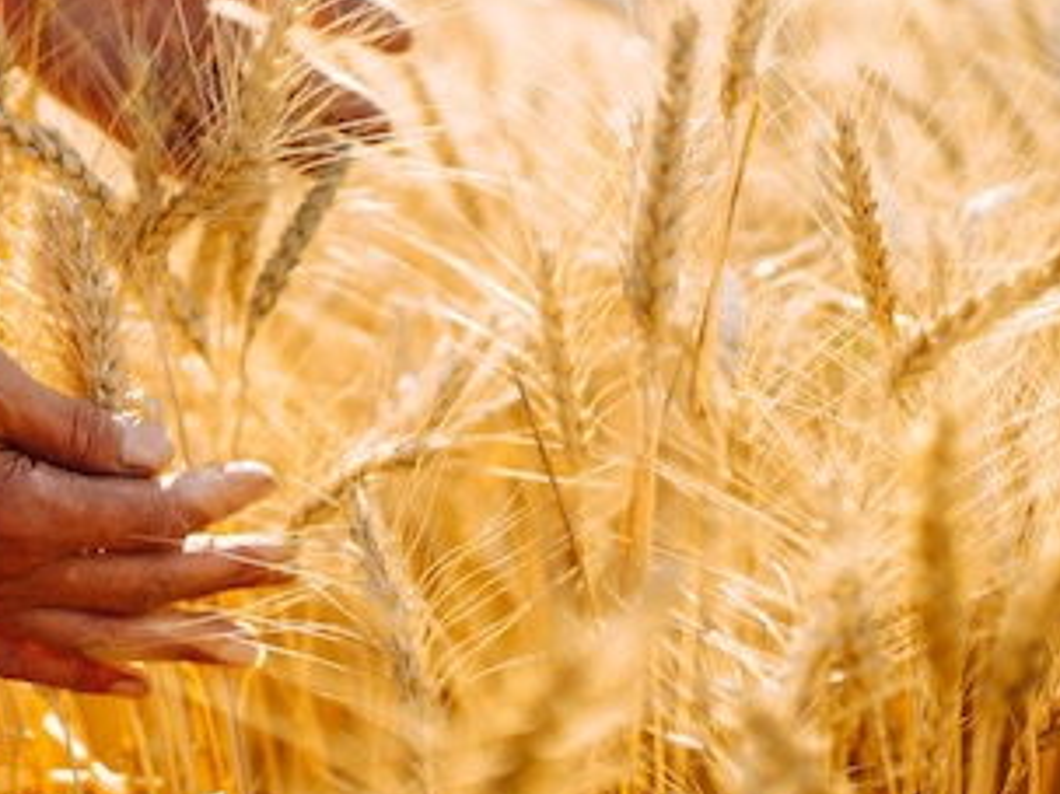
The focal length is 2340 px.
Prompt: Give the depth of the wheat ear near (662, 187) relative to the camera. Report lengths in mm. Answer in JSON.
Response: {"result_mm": 653}

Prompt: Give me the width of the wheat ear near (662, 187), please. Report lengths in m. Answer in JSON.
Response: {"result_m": 0.012}

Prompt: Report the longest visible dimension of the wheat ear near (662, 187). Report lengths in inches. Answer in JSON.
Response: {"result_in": 3.5}

